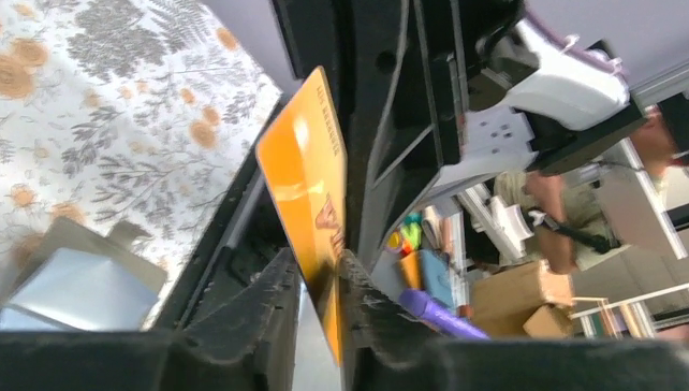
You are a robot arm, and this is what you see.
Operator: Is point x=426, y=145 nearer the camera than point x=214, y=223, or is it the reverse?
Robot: Point x=426, y=145
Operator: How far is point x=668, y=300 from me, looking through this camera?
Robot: 381 cm
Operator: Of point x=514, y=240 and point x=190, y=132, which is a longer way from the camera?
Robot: Point x=514, y=240
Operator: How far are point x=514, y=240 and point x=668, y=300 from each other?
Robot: 318 cm
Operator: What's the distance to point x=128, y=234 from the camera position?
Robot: 43 cm
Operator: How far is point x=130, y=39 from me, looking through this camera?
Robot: 54 cm
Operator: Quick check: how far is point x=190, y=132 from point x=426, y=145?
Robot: 42 cm
